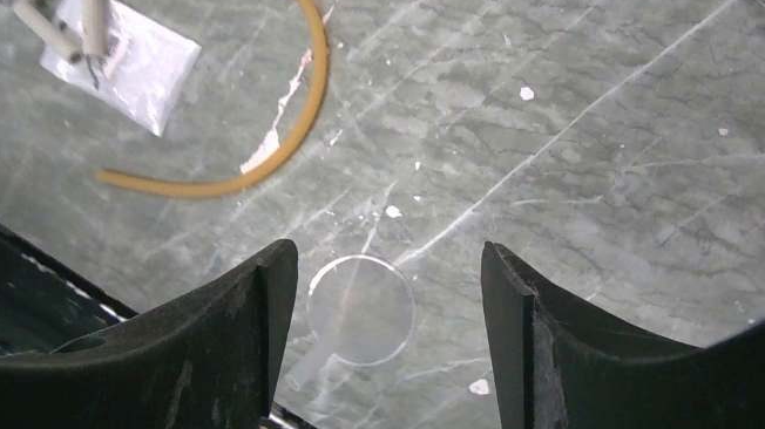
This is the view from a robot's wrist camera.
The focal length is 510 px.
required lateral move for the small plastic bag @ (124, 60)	left
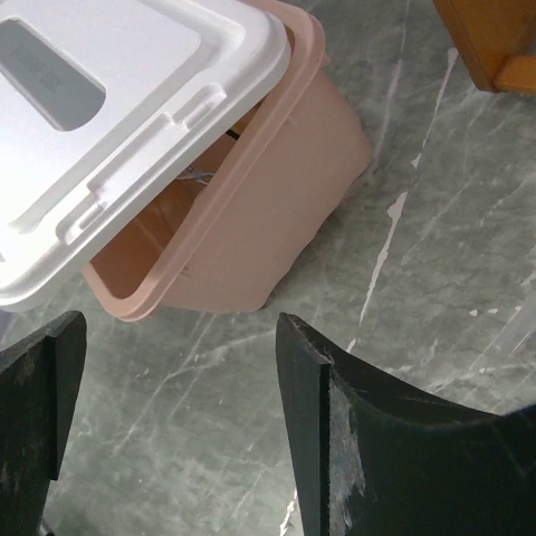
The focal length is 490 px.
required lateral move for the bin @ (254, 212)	right
